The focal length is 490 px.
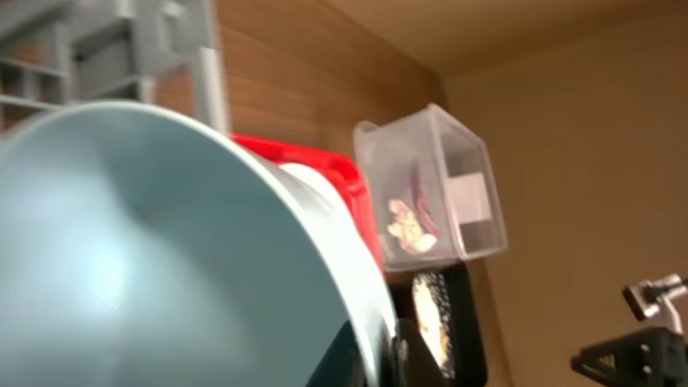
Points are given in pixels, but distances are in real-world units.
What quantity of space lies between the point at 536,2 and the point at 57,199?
78.8cm

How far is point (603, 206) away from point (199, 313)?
38.87 inches

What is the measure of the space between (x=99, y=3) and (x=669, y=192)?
38.87 inches

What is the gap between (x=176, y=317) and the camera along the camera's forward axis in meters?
0.13

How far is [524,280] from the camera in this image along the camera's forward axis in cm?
103.2

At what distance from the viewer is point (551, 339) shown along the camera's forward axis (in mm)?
1013

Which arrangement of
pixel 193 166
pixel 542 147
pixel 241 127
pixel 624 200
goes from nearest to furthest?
pixel 193 166, pixel 241 127, pixel 624 200, pixel 542 147

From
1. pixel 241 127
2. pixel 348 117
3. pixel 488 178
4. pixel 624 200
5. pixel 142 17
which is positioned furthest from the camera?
pixel 624 200

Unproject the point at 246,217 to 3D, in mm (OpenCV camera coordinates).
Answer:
(-24, 6, 124)

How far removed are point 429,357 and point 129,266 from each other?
89mm

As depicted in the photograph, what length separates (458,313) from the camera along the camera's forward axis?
761 mm

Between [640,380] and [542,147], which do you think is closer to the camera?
[640,380]

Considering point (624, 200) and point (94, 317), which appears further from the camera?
point (624, 200)

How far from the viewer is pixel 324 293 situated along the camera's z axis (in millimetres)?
124

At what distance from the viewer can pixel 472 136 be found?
730mm

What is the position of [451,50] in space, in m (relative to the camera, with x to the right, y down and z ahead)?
(0.204, -0.271, 0.891)

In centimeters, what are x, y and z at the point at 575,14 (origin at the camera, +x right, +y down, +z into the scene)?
(41.6, -32.2, 82.1)

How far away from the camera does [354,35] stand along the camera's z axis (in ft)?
2.19

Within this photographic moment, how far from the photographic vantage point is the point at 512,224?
103.7cm

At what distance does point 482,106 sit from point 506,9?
324 mm

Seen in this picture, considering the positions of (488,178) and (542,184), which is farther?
(542,184)

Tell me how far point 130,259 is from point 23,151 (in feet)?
0.12

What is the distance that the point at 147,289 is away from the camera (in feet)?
0.43
